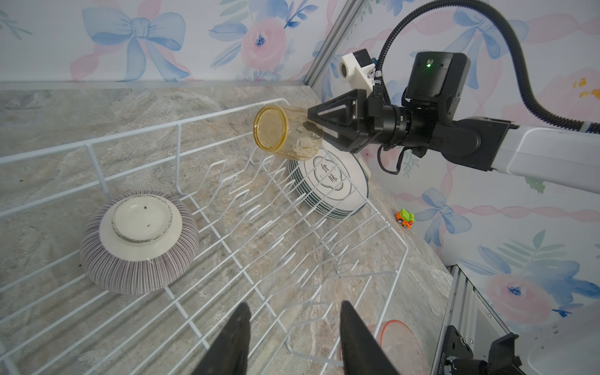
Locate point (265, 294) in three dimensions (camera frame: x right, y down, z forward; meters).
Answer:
(-0.045, 0.143, 0.315)

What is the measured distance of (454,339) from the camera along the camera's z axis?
1.513ft

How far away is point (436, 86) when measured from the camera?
0.29 meters

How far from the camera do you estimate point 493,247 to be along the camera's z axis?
559mm

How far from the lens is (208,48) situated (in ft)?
1.45

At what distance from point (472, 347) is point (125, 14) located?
2.990 ft

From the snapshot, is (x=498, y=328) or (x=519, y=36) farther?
(x=498, y=328)

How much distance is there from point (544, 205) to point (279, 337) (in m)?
0.63

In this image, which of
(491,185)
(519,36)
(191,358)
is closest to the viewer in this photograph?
(191,358)

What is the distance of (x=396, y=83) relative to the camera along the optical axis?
1.926 feet

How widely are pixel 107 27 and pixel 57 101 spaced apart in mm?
127

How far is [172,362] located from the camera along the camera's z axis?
23.1cm

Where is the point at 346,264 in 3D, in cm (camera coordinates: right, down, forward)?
(10.1, 13.2, 41.5)

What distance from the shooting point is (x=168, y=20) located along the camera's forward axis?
360 millimetres

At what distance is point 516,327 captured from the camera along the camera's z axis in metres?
0.58

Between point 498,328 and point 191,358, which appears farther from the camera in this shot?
point 498,328

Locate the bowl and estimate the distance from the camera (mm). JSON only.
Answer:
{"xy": [139, 241], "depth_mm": 197}

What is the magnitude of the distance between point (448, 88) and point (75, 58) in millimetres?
550
